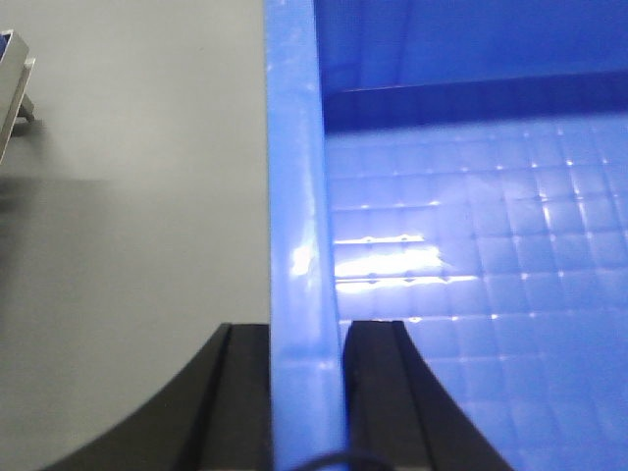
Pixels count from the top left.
distance from camera to pixel (310, 450)? Report lengths in millimetres.
around 105 millimetres
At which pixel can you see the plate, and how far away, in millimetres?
not visible
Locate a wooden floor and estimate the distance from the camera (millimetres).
can't see any wooden floor
Find the gridded bin floor. Give the pixel, then the depth in millimetres.
(491, 294), 268 millimetres
